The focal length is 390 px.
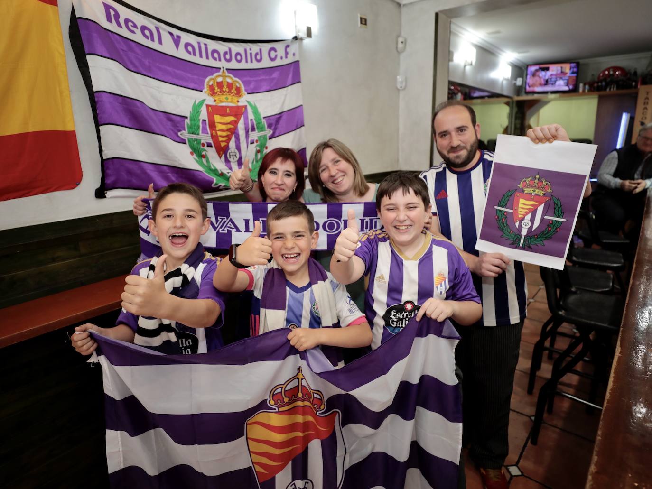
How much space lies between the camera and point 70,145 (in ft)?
6.75

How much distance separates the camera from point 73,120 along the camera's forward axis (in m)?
2.06

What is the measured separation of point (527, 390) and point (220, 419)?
2.33m

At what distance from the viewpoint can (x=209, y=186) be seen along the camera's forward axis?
2.81 meters

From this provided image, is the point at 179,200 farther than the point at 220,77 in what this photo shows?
No

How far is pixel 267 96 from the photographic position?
3.11 metres

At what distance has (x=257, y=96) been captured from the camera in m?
3.04

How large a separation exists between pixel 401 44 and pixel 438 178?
3.42 metres

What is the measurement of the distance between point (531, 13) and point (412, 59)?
8.91 ft

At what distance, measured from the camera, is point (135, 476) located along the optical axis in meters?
1.40

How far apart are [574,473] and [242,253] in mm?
2146

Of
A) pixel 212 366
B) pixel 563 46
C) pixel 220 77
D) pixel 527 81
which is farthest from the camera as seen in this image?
pixel 527 81

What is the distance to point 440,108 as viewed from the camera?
1.88 metres

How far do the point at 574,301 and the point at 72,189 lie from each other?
2990 millimetres

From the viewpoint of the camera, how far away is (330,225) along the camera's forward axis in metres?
2.13

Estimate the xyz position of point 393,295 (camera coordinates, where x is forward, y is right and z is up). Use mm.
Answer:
(1562, 274, -208)

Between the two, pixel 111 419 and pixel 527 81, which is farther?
pixel 527 81

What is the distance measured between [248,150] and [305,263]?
69.8 inches

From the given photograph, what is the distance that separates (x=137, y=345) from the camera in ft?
4.37

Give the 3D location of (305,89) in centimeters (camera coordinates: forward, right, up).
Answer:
(358, -19, 144)

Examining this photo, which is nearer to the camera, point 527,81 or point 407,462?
point 407,462

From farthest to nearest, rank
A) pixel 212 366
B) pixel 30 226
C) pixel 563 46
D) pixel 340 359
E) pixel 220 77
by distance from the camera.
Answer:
pixel 563 46 → pixel 220 77 → pixel 30 226 → pixel 340 359 → pixel 212 366

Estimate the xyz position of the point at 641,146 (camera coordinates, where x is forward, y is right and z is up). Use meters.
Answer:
(4.34, 3.55, 1.10)
